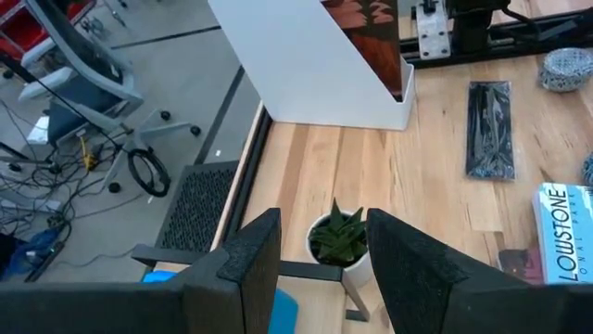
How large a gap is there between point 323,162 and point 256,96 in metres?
1.690

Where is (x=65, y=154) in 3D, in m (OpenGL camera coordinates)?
(-1.892, 0.124, -2.401)

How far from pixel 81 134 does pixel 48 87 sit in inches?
14.28

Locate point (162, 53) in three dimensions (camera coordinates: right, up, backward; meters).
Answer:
(-1.336, 1.140, -2.917)

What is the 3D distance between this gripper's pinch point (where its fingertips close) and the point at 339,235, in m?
0.233

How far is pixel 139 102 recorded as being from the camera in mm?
1574

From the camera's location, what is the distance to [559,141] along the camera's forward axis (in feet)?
1.322

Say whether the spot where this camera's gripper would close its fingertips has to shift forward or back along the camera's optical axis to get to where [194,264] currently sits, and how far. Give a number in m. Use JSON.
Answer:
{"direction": "back", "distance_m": 0.045}

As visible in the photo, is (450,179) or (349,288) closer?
(349,288)

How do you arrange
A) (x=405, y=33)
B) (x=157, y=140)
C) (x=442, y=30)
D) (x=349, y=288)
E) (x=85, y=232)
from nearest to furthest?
(x=349, y=288)
(x=442, y=30)
(x=405, y=33)
(x=85, y=232)
(x=157, y=140)

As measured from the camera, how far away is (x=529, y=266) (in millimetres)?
317

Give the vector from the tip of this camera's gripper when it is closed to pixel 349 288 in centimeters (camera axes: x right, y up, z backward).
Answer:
(3.1, -7.8, -13.5)

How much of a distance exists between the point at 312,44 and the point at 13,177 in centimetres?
295.7

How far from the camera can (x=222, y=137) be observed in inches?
76.03

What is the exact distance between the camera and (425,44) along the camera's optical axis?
55.5 centimetres

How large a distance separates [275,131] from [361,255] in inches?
12.84

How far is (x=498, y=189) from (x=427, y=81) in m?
0.238

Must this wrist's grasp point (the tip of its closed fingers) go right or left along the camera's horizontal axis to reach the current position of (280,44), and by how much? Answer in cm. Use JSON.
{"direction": "left", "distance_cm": 3.6}

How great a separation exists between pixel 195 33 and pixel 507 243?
3.257m

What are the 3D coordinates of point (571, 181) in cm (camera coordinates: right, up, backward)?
(34.0, -1.4, -37.0)

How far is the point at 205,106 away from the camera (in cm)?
220.1

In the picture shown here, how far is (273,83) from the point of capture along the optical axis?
49.6 centimetres

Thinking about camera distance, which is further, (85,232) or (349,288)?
(85,232)

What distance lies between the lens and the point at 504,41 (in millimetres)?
512

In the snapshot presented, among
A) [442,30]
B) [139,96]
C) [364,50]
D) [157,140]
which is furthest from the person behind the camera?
[157,140]

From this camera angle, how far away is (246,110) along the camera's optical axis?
201.7 centimetres

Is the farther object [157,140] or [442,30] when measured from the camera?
[157,140]
